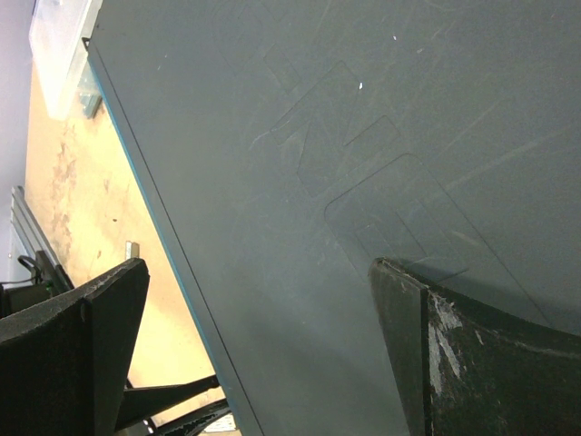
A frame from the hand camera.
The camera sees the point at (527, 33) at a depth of 11 cm.
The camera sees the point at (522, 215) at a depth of 12 cm.
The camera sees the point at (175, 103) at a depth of 24 cm.
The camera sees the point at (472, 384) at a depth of 8 cm.
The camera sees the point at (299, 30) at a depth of 17 cm.
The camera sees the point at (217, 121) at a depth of 21 cm.
